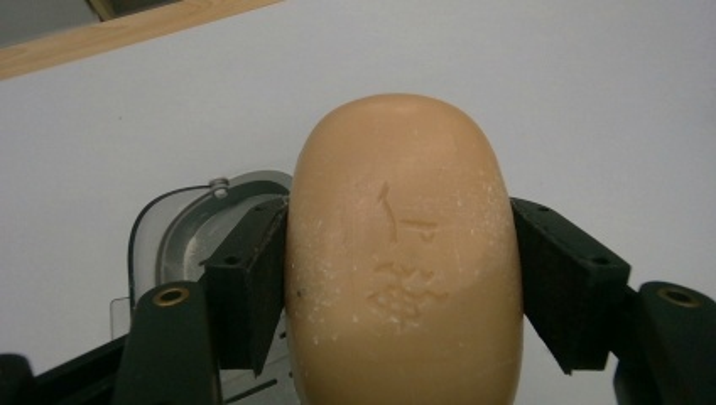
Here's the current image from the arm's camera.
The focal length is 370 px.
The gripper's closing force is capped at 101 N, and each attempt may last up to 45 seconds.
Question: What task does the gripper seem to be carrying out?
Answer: Holding a bar of soap

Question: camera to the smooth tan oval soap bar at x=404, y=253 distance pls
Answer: Roughly 2.9 inches

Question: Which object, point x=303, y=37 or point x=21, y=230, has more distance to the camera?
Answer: Point x=303, y=37

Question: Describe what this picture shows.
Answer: A black two-fingered gripper holds a tan oval bar of soap above a white surface, with a grey dish partly hidden behind it.

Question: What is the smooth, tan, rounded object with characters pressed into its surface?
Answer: It looks like a bar of soap.

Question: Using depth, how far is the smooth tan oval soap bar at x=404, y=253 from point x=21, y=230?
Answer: Roughly 10.1 inches

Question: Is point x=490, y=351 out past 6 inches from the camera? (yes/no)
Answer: No

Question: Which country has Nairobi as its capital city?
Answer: Nairobi is the capital of Kenya.

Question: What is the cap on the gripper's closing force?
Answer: The closing force is capped at 101 N.

